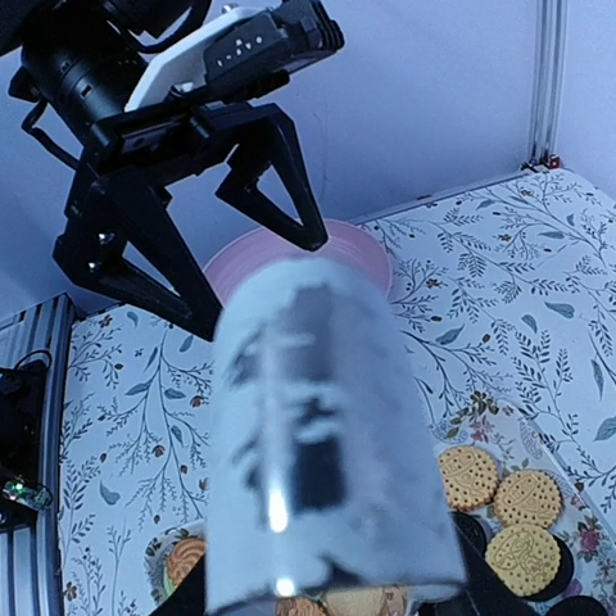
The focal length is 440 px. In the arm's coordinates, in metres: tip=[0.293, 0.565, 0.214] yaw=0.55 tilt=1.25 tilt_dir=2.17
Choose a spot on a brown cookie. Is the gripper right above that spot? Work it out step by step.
Brown cookie: pixel (528, 497)
Going straight down, the gripper lands at: (337, 529)
Error right in the picture ≈ 0.106 m
Error up in the picture ≈ 0.063 m
Picture right, in the arm's axes = (cos(yaw), sin(yaw)) = (cos(0.55), sin(0.55)) = (0.853, 0.523)
Picture up, in the arm's axes = (-sin(yaw), cos(yaw)) = (-0.523, 0.853)
Move = error right × picture right + error up × picture up = 0.106 × (0.853, 0.523) + 0.063 × (-0.523, 0.853) = (0.057, 0.109) m
Goal = tip + move = (0.293, 0.565) + (0.057, 0.109) = (0.350, 0.674) m
Length of the move = √(0.057² + 0.109²) = 0.123 m
Lined up (within 0.02 m)? 0.123 ≥ 0.02, so no
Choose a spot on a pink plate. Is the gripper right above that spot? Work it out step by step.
Pink plate: pixel (350, 247)
Going straight down, the gripper lands at: (337, 529)
Error right in the picture ≈ -0.004 m
Error up in the picture ≈ 0.344 m
Picture right, in the arm's axes = (cos(yaw), sin(yaw)) = (cos(0.55), sin(0.55)) = (0.853, 0.523)
Picture up, in the arm's axes = (-sin(yaw), cos(yaw)) = (-0.523, 0.853)
Move = error right × picture right + error up × picture up = -0.004 × (0.853, 0.523) + 0.344 × (-0.523, 0.853) = (-0.183, 0.291) m
Goal = tip + move = (0.293, 0.565) + (-0.183, 0.291) = (0.110, 0.856) m
Length of the move = √((-0.183)² + 0.291²) = 0.344 m
Lined up (within 0.02 m)? 0.344 ≥ 0.02, so no
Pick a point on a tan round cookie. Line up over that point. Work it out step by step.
Tan round cookie: pixel (528, 551)
Going straight down, the gripper lands at: (337, 529)
Error right in the picture ≈ 0.094 m
Error up in the picture ≈ 0.023 m (measured in the arm's xy plane; from this camera angle, the point appears below the landing spot)
Picture right, in the arm's axes = (cos(yaw), sin(yaw)) = (cos(0.55), sin(0.55)) = (0.853, 0.523)
Picture up, in the arm's axes = (-sin(yaw), cos(yaw)) = (-0.523, 0.853)
Move = error right × picture right + error up × picture up = 0.094 × (0.853, 0.523) + 0.023 × (-0.523, 0.853) = (0.068, 0.069) m
Goal = tip + move = (0.293, 0.565) + (0.068, 0.069) = (0.361, 0.634) m
Length of the move = √(0.068² + 0.069²) = 0.097 m
Already lined up (within 0.02 m)? 0.097 ≥ 0.02, so no
